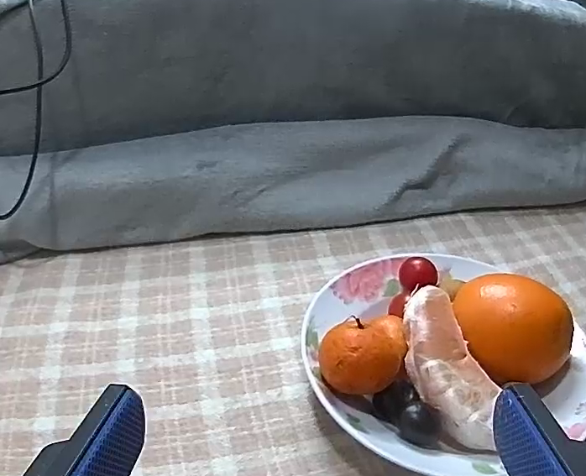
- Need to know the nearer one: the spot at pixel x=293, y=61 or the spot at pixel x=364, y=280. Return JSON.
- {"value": "spot at pixel x=364, y=280"}
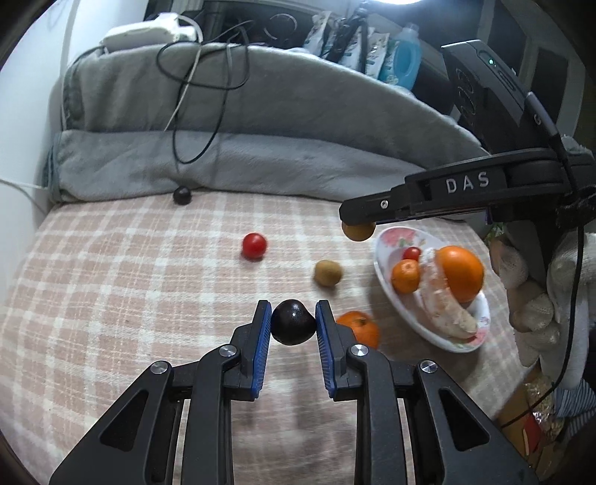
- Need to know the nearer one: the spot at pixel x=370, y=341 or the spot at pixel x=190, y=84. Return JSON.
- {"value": "spot at pixel x=370, y=341"}
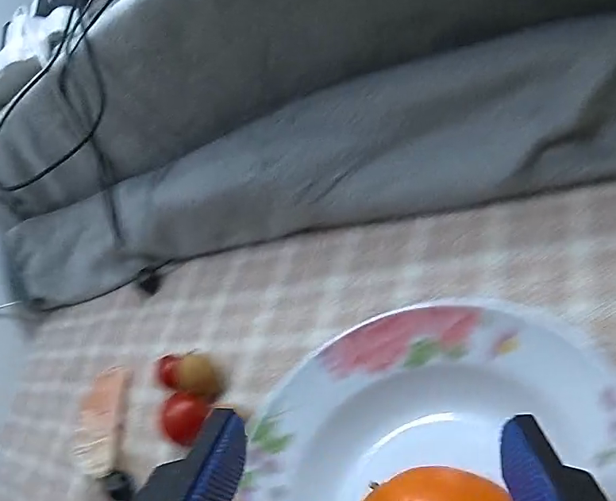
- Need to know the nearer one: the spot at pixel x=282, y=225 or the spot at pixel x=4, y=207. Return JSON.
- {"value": "spot at pixel x=282, y=225"}
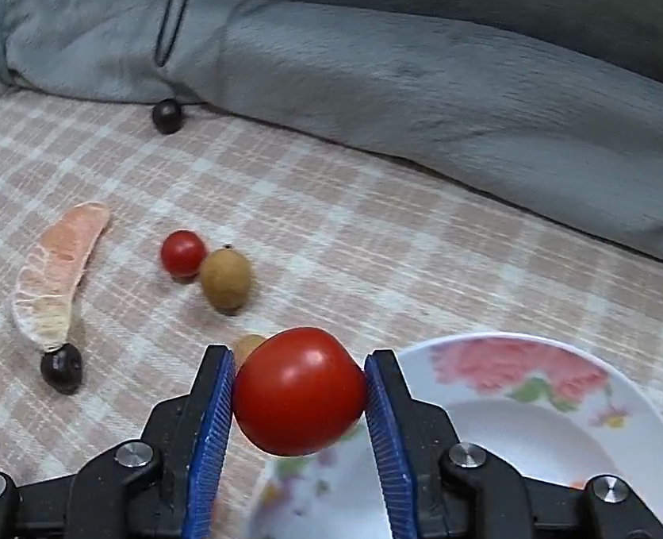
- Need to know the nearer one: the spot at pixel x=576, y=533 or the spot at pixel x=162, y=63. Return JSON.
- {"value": "spot at pixel x=576, y=533"}
